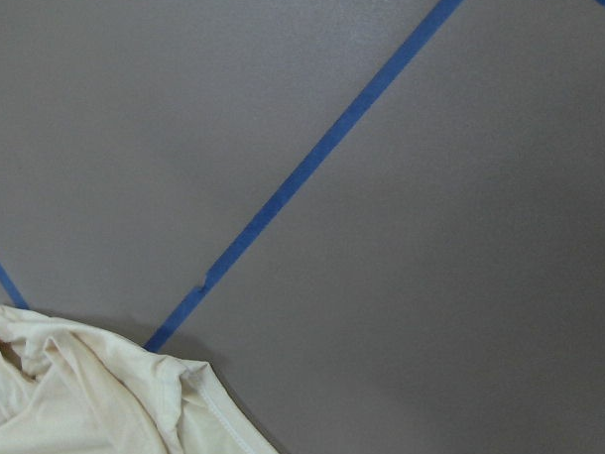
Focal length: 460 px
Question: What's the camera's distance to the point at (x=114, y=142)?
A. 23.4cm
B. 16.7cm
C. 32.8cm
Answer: C

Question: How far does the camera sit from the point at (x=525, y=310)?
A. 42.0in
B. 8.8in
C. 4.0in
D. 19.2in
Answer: B

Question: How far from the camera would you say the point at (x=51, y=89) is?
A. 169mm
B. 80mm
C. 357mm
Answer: C

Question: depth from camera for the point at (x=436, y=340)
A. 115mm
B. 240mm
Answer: B

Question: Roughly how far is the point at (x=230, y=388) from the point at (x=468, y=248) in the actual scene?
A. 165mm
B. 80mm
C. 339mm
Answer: A

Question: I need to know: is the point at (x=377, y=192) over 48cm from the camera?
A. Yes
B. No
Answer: B

